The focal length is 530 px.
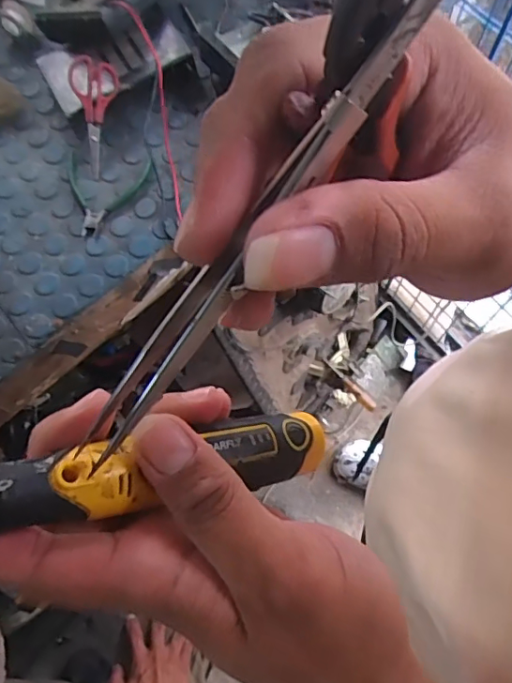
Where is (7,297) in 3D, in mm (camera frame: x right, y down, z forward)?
(-266, -47, 563)

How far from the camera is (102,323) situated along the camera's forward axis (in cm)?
60.1

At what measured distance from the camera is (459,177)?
0.127m

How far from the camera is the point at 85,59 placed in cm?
58.0

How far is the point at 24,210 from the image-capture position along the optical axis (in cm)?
59.7

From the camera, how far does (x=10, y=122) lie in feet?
2.073

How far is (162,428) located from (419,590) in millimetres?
189

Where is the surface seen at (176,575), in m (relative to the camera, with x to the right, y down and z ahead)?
(-0.024, 0.071, 0.160)

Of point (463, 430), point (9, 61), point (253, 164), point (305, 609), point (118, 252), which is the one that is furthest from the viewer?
point (9, 61)

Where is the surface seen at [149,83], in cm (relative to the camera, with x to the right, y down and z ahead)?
(-12.4, -30.0, 61.2)

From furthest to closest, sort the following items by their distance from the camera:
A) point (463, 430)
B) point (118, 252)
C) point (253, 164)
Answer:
point (118, 252), point (463, 430), point (253, 164)

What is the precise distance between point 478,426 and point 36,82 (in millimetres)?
645

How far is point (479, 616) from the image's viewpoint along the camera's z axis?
8.83 inches

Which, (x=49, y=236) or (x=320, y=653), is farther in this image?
(x=49, y=236)

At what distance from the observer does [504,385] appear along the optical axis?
0.860 feet

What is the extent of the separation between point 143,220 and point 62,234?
9.0cm

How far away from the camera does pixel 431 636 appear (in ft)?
0.830

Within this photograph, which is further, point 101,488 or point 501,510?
point 501,510

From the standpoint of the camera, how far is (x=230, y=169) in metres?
0.114

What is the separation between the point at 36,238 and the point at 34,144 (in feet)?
0.414

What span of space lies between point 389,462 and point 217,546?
0.741ft

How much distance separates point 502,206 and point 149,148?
550mm

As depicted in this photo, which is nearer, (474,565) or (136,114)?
(474,565)
